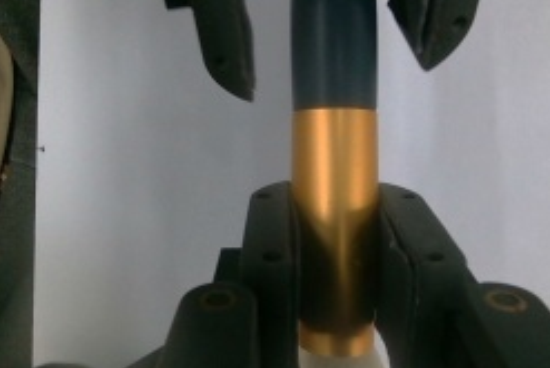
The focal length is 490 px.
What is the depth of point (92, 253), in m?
0.172
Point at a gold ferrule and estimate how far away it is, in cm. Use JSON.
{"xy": [332, 132], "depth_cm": 7.5}
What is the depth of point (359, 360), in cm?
7.6
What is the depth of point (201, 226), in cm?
16.8
